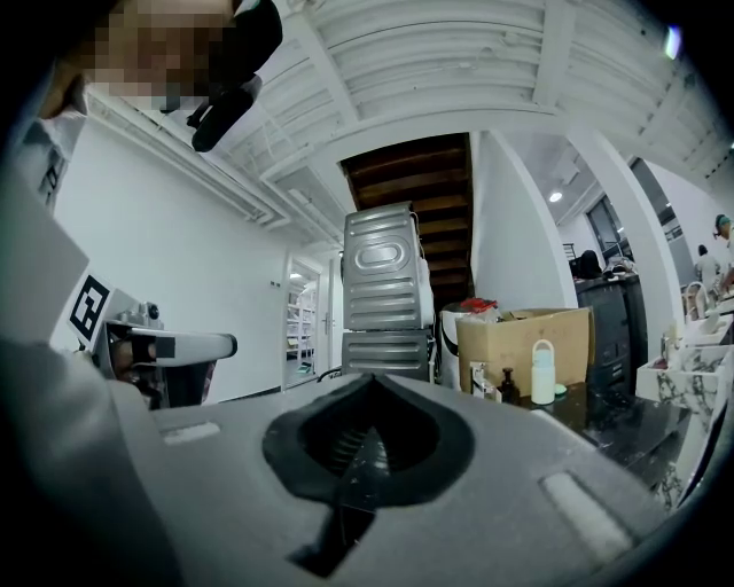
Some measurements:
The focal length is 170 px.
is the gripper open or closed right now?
can't tell from this view
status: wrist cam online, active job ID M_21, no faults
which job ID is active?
The active job ID is M_21.
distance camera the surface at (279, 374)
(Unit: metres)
2.10
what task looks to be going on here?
unclear, no obvious manipulation underway
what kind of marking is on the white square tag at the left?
black and white fiducial-style pattern
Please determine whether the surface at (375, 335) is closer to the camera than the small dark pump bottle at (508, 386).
No
